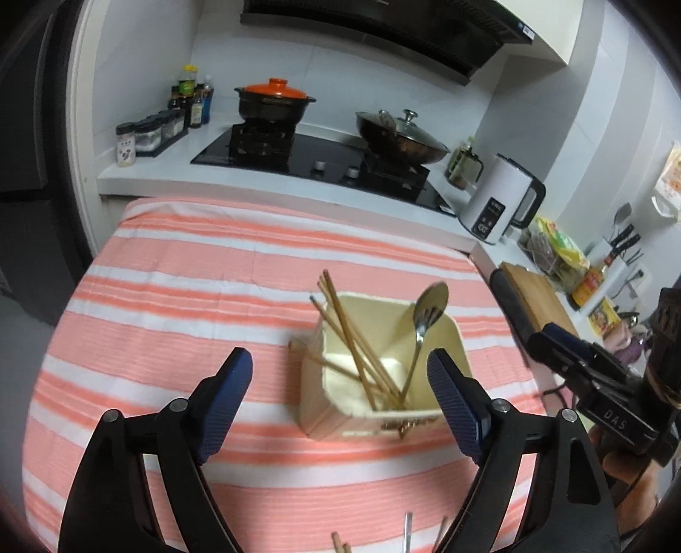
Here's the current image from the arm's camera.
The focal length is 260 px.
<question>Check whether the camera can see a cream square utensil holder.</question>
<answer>Yes.</answer>
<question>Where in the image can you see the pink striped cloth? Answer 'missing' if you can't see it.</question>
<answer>(x=170, y=297)</answer>
